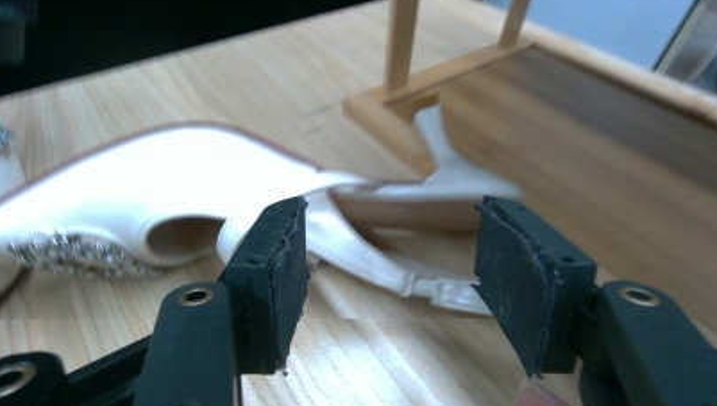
which one is more distant the three-tier rack seen at (571, 102) or the spot at (503, 304) -> The three-tier rack seen at (571, 102)
What's the depth to the spot at (131, 226) (cm)? -> ~14.3cm
Guess how far the spot at (674, 11) is from the lens. Answer in cm. -> ~107.2cm
what's the real distance the three-tier rack seen at (571, 102) to the spot at (131, 226)
Answer in cm. -> ~29.9cm
